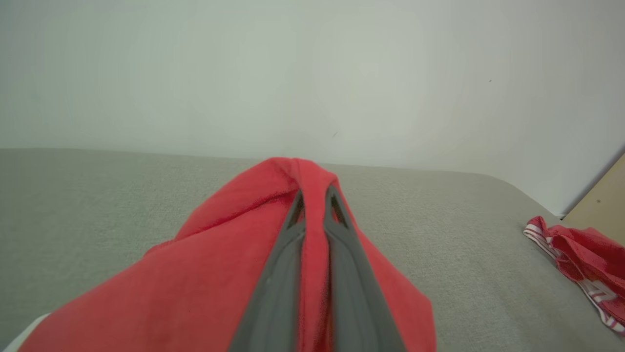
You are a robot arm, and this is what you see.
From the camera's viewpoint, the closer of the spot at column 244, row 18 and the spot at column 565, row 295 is the spot at column 565, row 295.
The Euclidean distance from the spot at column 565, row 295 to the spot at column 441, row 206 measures 17.6 cm.
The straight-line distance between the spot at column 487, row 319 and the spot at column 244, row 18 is 52.3 cm.
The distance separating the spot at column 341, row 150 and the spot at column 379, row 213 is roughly 28.2 cm.
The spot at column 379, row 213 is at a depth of 32.3 cm.
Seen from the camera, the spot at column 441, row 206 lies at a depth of 37.7 cm.
